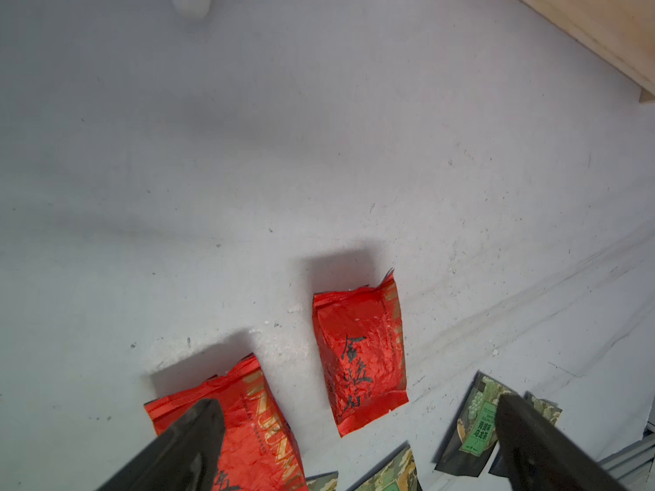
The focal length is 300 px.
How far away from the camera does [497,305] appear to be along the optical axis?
258 mm

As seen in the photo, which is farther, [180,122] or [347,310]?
[347,310]

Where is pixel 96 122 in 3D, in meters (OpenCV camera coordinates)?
(-0.097, -0.049, 0.133)

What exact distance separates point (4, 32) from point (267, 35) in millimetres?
98

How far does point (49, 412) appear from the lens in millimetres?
149

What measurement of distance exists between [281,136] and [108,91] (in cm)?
7.4

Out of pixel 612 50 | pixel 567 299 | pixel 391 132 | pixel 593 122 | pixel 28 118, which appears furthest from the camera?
pixel 567 299

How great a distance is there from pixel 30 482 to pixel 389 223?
0.22 metres

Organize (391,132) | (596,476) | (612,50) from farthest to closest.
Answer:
(612,50) > (391,132) > (596,476)

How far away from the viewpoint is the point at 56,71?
0.13m

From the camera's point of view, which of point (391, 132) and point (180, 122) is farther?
point (391, 132)

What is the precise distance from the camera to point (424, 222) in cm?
20.9

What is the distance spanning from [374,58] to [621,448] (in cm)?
67.6

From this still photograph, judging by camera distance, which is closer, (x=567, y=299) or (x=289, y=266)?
(x=289, y=266)

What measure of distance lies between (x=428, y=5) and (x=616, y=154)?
0.882ft

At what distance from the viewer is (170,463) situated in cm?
7.4

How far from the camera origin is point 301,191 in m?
0.17

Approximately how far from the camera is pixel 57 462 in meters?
0.15

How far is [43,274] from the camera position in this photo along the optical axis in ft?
0.45

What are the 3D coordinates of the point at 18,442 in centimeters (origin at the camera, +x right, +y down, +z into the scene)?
(-13.9, 8.3, 14.7)

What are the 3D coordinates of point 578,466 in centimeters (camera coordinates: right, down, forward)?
(5.5, 4.5, 6.1)

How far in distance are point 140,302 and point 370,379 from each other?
0.432 ft

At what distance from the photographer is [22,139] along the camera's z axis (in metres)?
0.13
